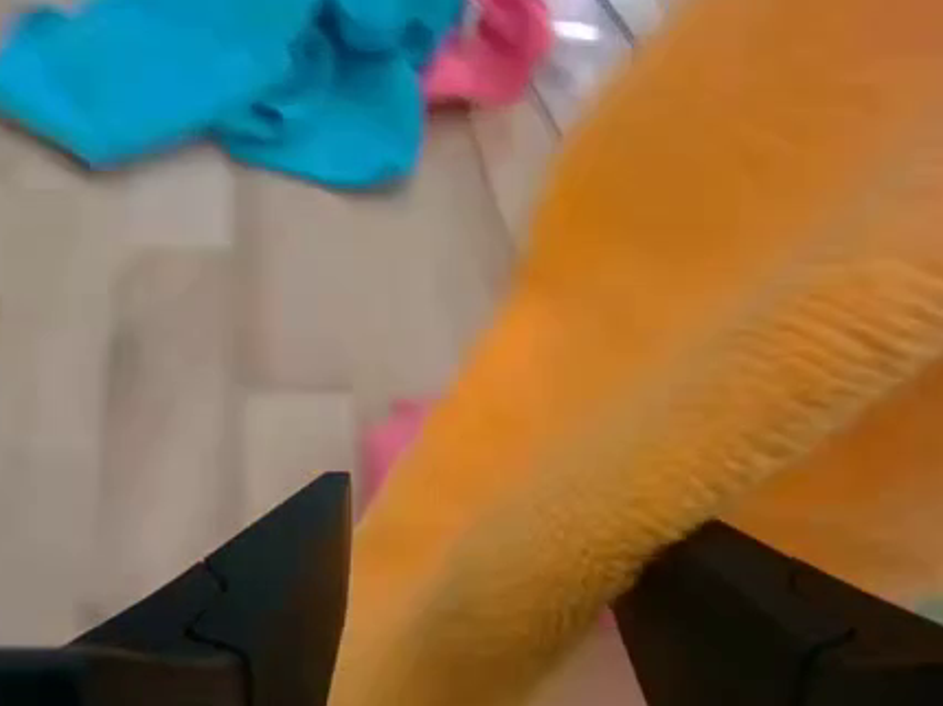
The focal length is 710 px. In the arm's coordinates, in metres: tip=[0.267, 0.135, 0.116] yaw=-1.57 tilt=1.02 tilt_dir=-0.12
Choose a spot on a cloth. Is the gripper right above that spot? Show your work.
Cloth: at (183, 62)
Going straight down, the gripper lands at: (369, 703)
Error right in the image ≈ -0.110 m
Error up in the image ≈ 0.284 m
Image right, in the arm's axes = (cos(yaw), sin(yaw)) = (cos(-1.57), sin(-1.57)) = (0.001, -1.000)
Image up, in the arm's axes = (-sin(yaw), cos(yaw)) = (1.000, 0.001)
Move = error right · image right + error up · image up = -0.110 · (0.001, -1.000) + 0.284 · (1.000, 0.001) = (0.284, 0.110) m
Target = tip + move = (0.267, 0.135) + (0.284, 0.110) = (0.551, 0.245) m
Length of the move = √(0.284² + 0.110²) = 0.305 m
Lined up (within 0.02 m)? 0.305 ≥ 0.02, so no
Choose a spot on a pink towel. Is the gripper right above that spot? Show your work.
Pink towel: at (494, 51)
Going straight down, the gripper lands at: (369, 703)
Error right in the image ≈ 0.051 m
Error up in the image ≈ 0.342 m
Image right, in the arm's axes = (cos(yaw), sin(yaw)) = (cos(-1.57), sin(-1.57)) = (0.001, -1.000)
Image up, in the arm's axes = (-sin(yaw), cos(yaw)) = (1.000, 0.001)
Move = error right · image right + error up · image up = 0.051 · (0.001, -1.000) + 0.342 · (1.000, 0.001) = (0.342, -0.051) m
Target = tip + move = (0.267, 0.135) + (0.342, -0.051) = (0.609, 0.084) m
Length of the move = √(0.342² + (-0.051)²) = 0.346 m
Lined up (within 0.02 m)? 0.346 ≥ 0.02, so no
